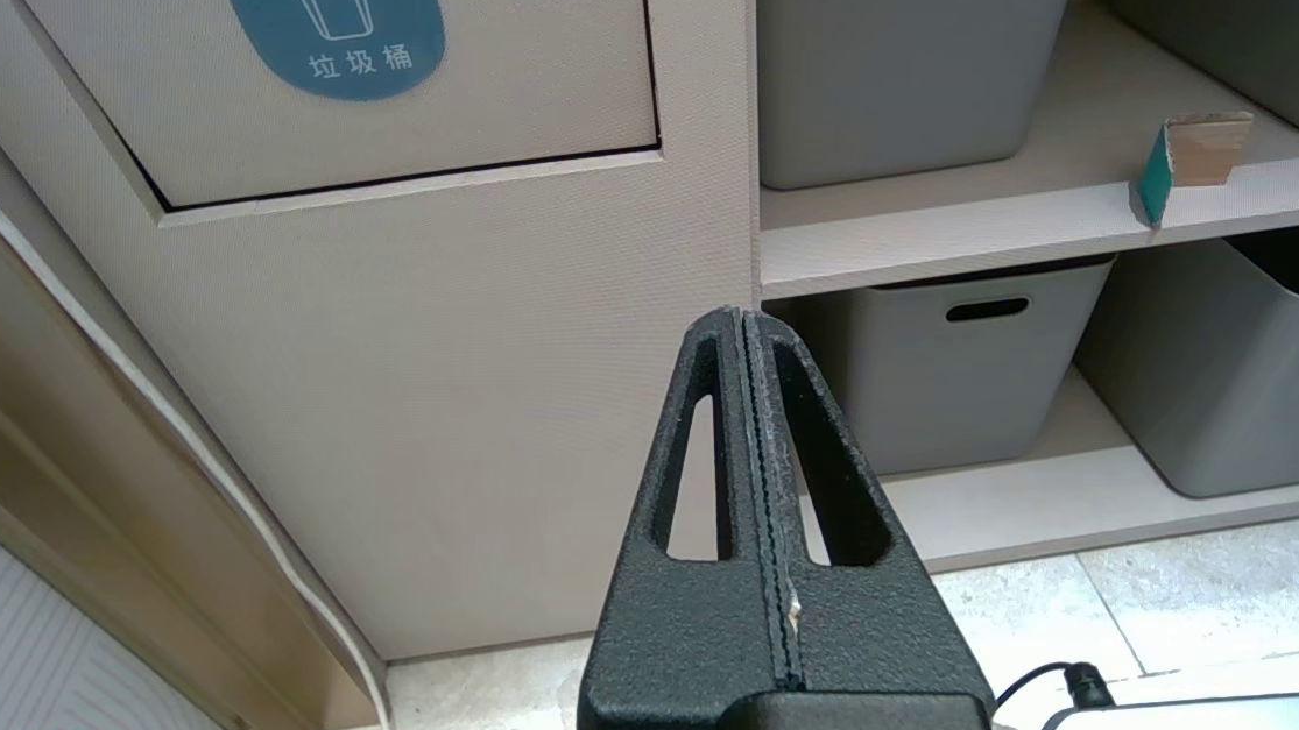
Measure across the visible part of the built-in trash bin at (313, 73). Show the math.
Actual size: about 29.7 cm
Opposite edges: (77, 73), (650, 73)
Apparent size = 650 - 77 = 573 px
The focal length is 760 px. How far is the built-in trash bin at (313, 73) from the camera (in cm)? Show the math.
Depth = focal length * actual size / apparent size = 760 * 29.7 / 573 = 39.4 cm
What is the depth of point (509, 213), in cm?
46.1
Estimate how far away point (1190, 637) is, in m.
0.768
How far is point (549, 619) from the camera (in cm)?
78.8
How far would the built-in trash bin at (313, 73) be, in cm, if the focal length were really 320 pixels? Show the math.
Depth = focal length * actual size / apparent size = 320 * 29.7 / 573 = 16.6 cm
